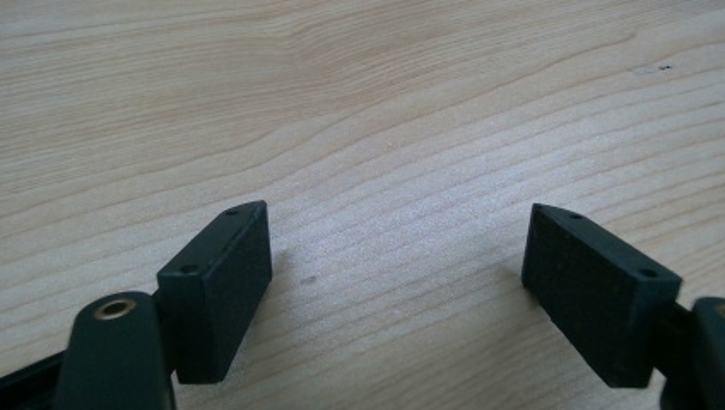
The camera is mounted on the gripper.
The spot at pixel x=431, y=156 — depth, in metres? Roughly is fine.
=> 0.13 m
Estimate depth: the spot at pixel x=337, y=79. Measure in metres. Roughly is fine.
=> 0.15 m
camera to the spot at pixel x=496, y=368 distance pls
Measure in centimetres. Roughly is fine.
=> 10 cm
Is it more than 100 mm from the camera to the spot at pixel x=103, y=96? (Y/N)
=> Y
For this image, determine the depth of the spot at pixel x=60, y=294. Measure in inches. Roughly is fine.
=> 4 in
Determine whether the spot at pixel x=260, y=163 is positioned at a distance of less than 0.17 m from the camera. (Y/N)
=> Y
